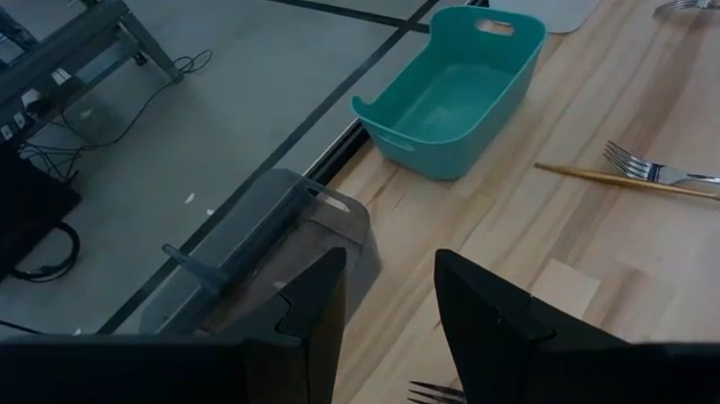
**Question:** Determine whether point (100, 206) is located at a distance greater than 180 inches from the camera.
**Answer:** No

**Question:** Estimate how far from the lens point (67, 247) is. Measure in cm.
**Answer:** Approximately 175.3 centimeters.

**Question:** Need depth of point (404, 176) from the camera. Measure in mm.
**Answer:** About 428 millimeters from the camera.

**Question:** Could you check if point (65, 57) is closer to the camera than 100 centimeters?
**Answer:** No

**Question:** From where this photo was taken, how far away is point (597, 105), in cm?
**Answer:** Its depth is about 40.4 centimeters.

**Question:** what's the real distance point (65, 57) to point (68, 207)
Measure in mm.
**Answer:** roughly 809 millimeters

